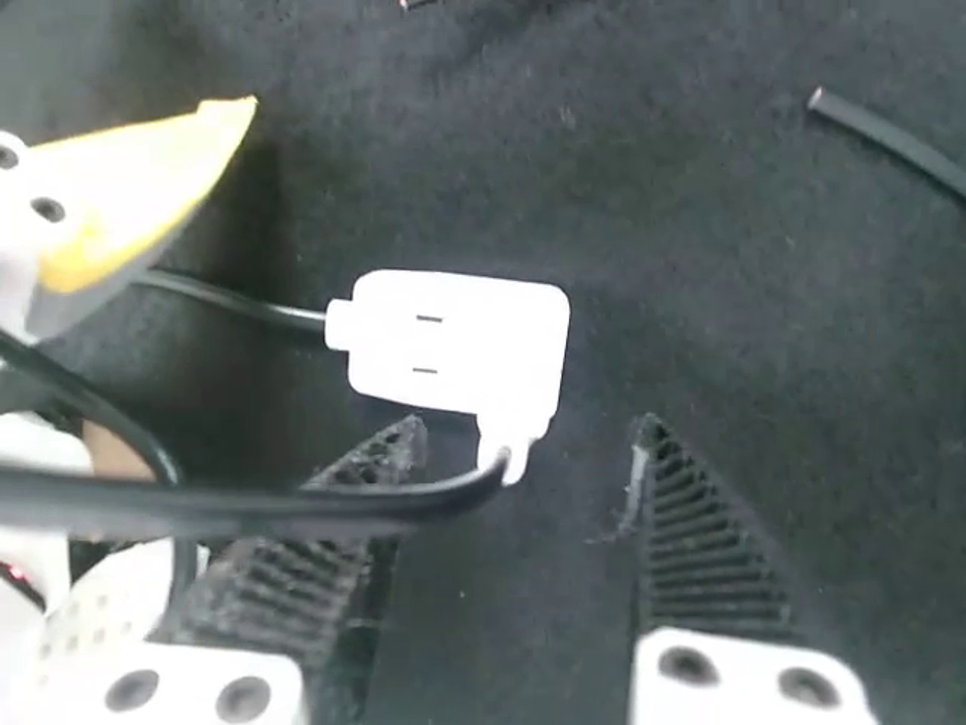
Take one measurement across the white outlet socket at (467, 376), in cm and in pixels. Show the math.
Physical span ≈ 5.0 cm
Opposite edges: (348, 362), (559, 388)
Span in pixels = √((559 - 348)² + (388 - 362)²) = 213 px
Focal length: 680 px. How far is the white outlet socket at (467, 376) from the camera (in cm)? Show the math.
Distance = focal length × physical span / span in pixels = 680 × 5.0 / 213 = 16.0 cm
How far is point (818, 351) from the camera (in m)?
0.163
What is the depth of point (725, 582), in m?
0.089
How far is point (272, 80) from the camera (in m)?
0.164
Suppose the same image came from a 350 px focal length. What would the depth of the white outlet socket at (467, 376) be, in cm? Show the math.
Distance = focal length × physical span / span in pixels = 350 × 5.0 / 213 = 8.2 cm
